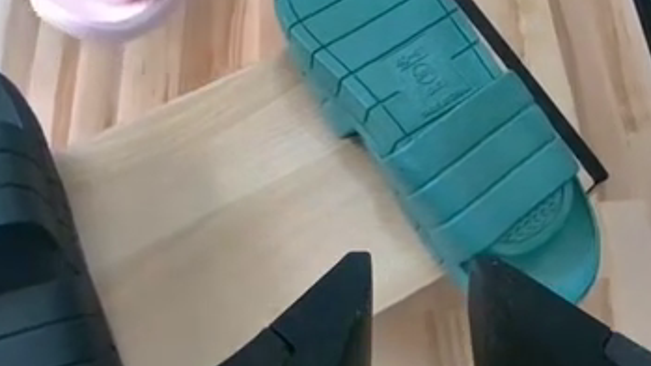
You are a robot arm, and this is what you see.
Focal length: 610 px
Relative to the camera, the spot at pixel column 125, row 338 sits at a depth of 0.37 m.
Of the spot at pixel column 577, row 83 and the spot at pixel column 360, row 193, the more distant from the viewpoint is the spot at pixel column 577, row 83.
A string stretched from the spot at pixel column 577, row 83 to the spot at pixel column 360, row 193 would measure 0.32 m.
The spot at pixel column 424, row 183 appears at a camera distance of 0.34 m.
The spot at pixel column 650, row 277 is at a depth of 0.51 m.
The z-distance from the camera to the spot at pixel column 19, row 333 is 0.31 m.
The estimated distance from the spot at pixel column 650, row 277 to the spot at pixel column 19, row 333 is 0.48 m.
